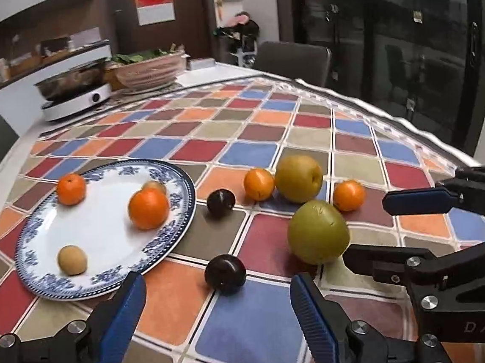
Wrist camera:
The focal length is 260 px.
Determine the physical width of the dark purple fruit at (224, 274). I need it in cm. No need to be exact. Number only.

3

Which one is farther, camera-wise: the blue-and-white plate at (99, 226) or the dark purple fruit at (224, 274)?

blue-and-white plate

